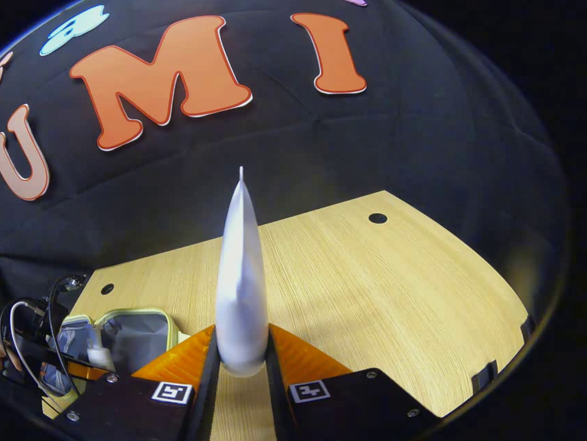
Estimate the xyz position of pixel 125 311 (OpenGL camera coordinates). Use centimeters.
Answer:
(-33.5, -21.8, -32.3)

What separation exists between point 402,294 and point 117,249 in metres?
0.772

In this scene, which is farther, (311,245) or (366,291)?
(311,245)

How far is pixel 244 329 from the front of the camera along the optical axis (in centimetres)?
9.0

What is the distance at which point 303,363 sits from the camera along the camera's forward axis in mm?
88

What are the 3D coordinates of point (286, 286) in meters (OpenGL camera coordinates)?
(-0.010, -0.158, -0.457)

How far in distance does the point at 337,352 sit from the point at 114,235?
2.130ft

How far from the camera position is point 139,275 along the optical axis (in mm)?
519

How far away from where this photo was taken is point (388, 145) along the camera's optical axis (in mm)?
620

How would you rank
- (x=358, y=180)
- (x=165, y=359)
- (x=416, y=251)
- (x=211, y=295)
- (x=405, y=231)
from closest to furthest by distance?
(x=165, y=359), (x=211, y=295), (x=416, y=251), (x=405, y=231), (x=358, y=180)

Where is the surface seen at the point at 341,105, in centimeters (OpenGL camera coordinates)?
(14.3, 32.7, -48.6)

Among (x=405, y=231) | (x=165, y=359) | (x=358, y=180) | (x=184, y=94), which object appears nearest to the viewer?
(x=165, y=359)

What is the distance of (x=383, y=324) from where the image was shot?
0.338 m

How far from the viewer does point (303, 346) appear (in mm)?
106

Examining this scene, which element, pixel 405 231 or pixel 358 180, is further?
pixel 358 180

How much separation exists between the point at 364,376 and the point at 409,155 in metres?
0.791

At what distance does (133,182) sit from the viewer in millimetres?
417

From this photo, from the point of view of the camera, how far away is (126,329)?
32.4 centimetres

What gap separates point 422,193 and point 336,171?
41.2cm

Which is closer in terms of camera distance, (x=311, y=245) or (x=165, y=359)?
(x=165, y=359)

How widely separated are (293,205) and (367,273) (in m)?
0.305

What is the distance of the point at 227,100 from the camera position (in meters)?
0.387

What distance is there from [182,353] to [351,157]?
0.635 metres
